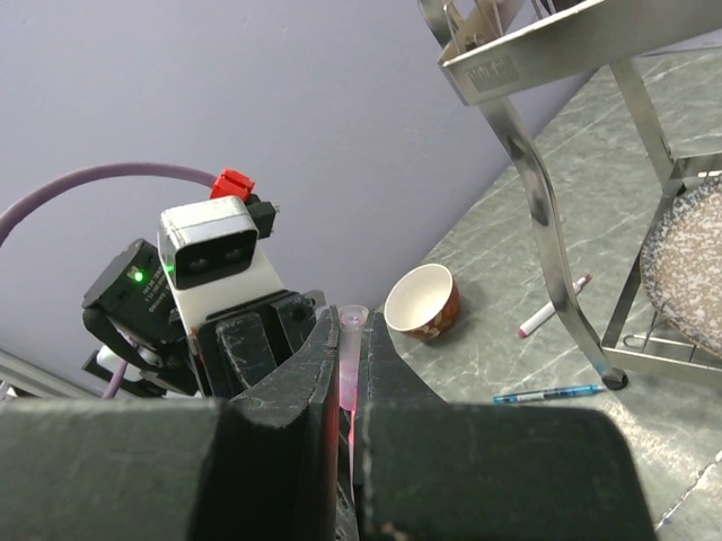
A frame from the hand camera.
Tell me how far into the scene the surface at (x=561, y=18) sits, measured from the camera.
~19.6 cm.
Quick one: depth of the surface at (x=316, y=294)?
~26.1 cm.
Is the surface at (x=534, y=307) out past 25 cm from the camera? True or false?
True.
